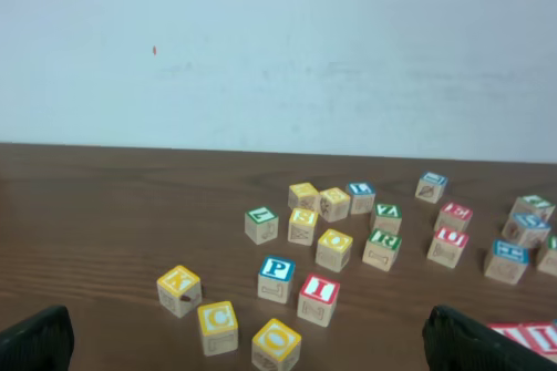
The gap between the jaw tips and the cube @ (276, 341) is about 20.6 centimeters.
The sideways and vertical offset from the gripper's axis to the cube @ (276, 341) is 2.5 centimeters to the right and 15.3 centimeters down.
